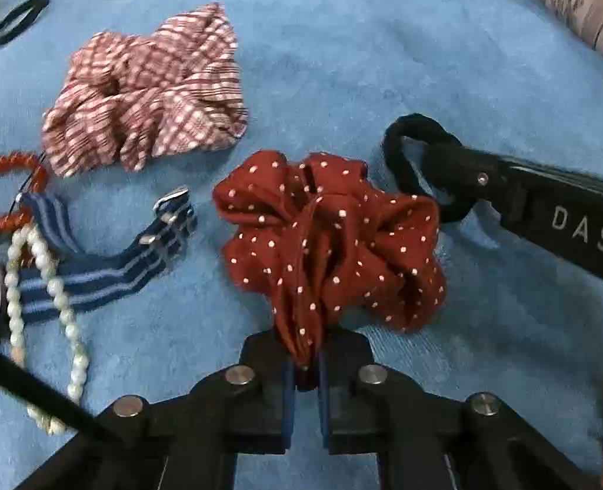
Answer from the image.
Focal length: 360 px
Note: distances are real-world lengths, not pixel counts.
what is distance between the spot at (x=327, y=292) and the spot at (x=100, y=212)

99 mm

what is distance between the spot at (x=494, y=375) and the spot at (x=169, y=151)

155 mm

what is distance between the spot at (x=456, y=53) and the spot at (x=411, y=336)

188 mm

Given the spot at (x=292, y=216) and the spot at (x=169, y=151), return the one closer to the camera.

The spot at (x=292, y=216)

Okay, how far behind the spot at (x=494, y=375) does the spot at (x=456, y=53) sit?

77 mm

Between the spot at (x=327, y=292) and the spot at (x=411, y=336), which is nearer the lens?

The spot at (x=327, y=292)

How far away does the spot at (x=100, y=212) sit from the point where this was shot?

132 mm

